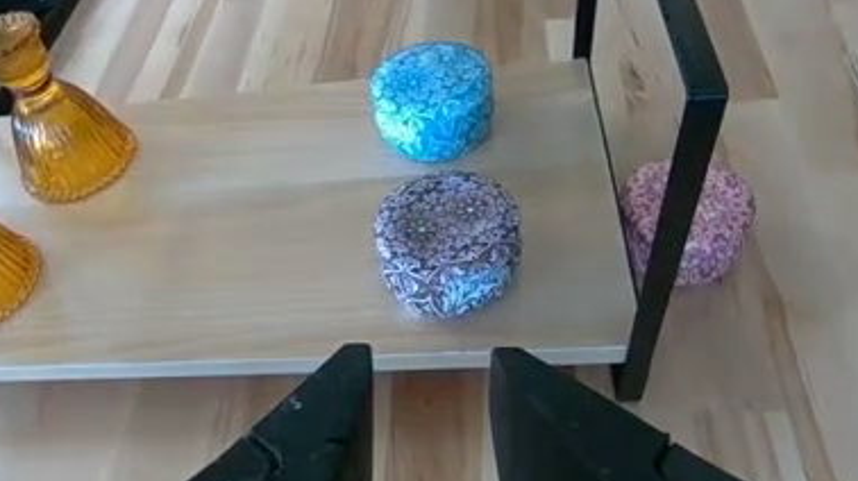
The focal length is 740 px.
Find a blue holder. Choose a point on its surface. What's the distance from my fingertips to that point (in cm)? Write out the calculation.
Where the fingertips would meet: at (434, 394), depth ~ 11.0 cm
Blue holder: at (434, 78), depth ~ 36.8 cm
Forward = object depth - fingertip depth = 36.8 - 11.0 = 25.8 cm
Right of the fingertips ~ 2.4 cm
Down from the fingertips ~ -11.3 cm
Total distance = sqrt(forward**2 + right**2 + down**2) = sqrt(25.8**2 + 2.4**2 + (-11.3)**2) = 28.3 cm
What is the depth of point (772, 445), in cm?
31.4
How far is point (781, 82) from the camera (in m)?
0.46
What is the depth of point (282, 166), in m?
0.41
